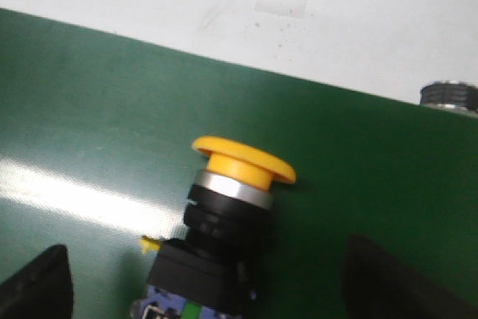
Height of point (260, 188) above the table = 1 inch
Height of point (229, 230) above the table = 1 inch
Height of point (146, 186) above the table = 0 inches
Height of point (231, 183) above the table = 1 inch
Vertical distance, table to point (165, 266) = 1 inch
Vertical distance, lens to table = 6 inches
